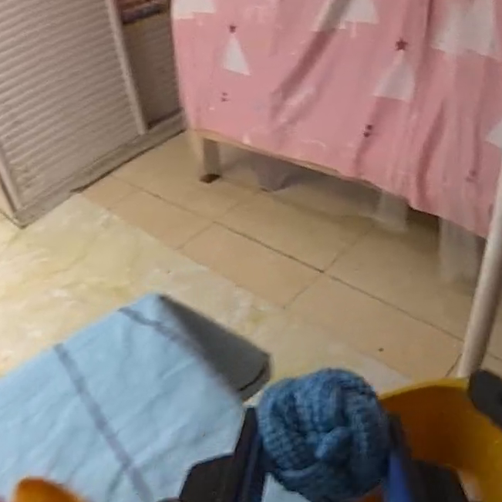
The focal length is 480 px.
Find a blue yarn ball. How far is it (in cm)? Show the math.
Position in the image: (321, 440)
Edges: (264, 449), (388, 428)
Apparent size = √((388 - 264)² + (449 - 428)²) = 126 px
Physical size ≈ 2.8 cm
Depth = focal length × physical size / apparent size = 480 × 2.8 / 126 = 10.7 cm
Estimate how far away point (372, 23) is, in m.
1.11
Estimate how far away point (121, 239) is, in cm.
167.0
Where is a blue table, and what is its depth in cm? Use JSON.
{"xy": [130, 416], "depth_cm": 26.6}
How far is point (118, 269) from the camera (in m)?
1.55
